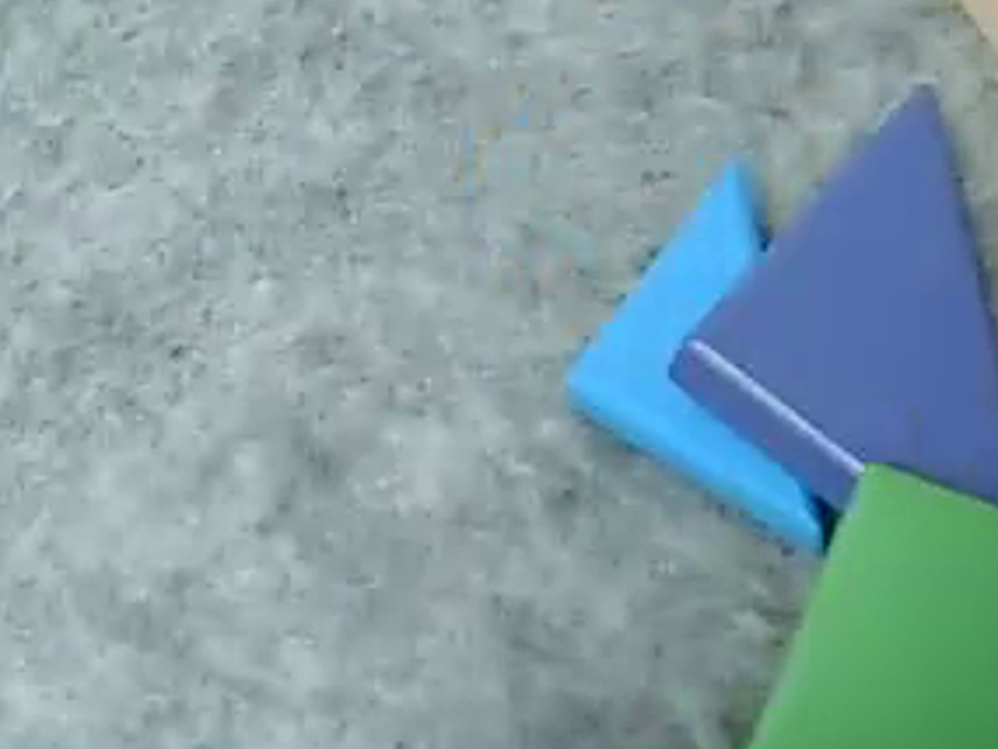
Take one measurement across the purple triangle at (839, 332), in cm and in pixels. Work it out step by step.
Physical size ~ 3.0 cm
Edges: (672, 372), (985, 298)
Size in pixels = sqrt((985 - 672)**2 + (372 - 298)**2) = 322 px
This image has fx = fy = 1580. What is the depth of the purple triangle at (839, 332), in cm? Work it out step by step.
Depth = focal length * physical size / size in pixels = 1580 * 3.0 / 322 = 14.7 cm
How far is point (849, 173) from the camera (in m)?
0.15
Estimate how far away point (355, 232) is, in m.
0.19
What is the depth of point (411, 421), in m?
0.17
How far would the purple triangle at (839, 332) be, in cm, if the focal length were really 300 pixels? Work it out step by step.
Depth = focal length * physical size / size in pixels = 300 * 3.0 / 322 = 2.8 cm
